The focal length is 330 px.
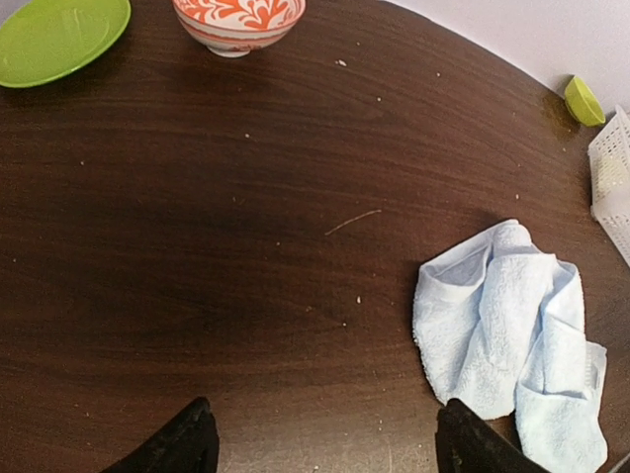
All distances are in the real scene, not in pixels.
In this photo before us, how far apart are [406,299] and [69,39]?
1.264ft

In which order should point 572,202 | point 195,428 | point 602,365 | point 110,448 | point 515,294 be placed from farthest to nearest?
point 572,202 > point 602,365 > point 515,294 > point 110,448 > point 195,428

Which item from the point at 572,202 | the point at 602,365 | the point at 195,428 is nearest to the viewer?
the point at 195,428

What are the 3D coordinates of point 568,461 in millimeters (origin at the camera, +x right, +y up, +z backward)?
(262, -232, -219)

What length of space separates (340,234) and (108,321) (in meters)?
0.176

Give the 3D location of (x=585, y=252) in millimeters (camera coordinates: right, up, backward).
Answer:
(396, -21, -375)

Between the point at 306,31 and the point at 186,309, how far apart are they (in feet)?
0.985

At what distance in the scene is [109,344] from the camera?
176mm

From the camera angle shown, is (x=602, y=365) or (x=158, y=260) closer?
(x=158, y=260)

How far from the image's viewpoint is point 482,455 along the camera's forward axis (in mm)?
60

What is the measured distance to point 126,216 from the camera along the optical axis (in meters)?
0.203

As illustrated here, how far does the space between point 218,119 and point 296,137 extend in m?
0.065

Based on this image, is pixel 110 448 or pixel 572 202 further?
pixel 572 202

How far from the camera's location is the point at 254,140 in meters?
0.252

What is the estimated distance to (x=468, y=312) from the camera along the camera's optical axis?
253 millimetres

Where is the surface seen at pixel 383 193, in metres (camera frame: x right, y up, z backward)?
(0.058, 0.036, -0.276)

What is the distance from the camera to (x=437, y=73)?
366 millimetres

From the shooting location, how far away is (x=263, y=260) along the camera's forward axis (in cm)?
22.5

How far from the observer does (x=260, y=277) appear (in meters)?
0.221

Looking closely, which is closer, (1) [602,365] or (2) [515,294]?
(2) [515,294]

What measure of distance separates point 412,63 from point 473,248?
23.2 cm

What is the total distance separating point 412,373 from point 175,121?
26.9 centimetres

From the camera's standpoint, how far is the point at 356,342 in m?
0.228
